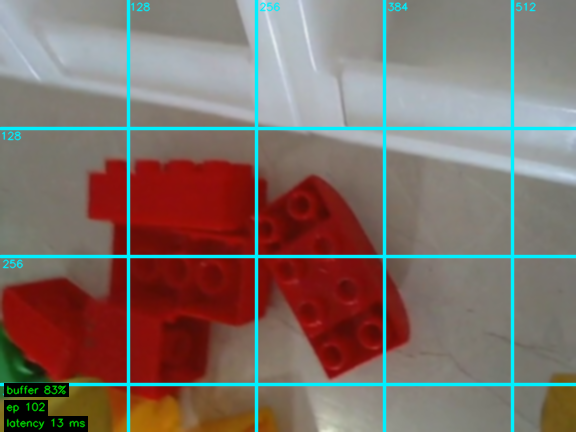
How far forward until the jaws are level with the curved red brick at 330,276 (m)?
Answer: 0.072 meters
